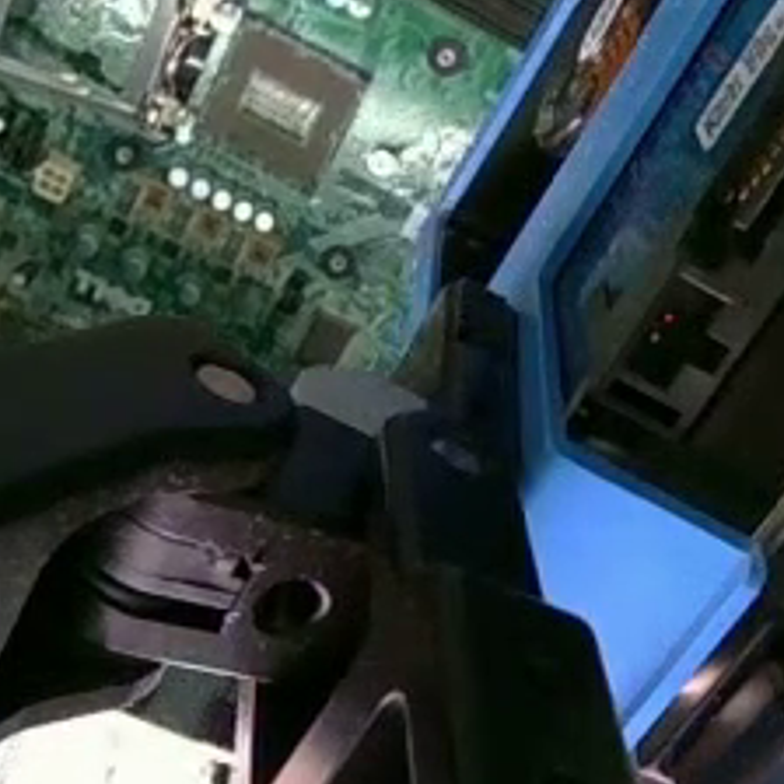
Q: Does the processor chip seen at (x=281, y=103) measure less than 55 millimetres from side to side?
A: yes
